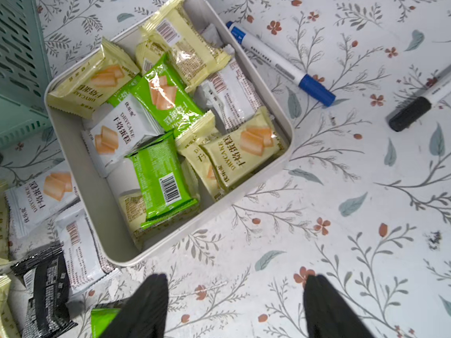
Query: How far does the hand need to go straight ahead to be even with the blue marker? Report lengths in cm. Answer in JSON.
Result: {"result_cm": 24.4}
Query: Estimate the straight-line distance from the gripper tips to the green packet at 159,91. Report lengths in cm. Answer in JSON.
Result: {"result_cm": 21.0}
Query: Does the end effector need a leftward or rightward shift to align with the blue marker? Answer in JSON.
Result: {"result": "right"}
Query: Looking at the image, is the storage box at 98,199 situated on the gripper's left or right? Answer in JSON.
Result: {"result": "left"}
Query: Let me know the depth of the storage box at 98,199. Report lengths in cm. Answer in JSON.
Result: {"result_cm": 25.2}
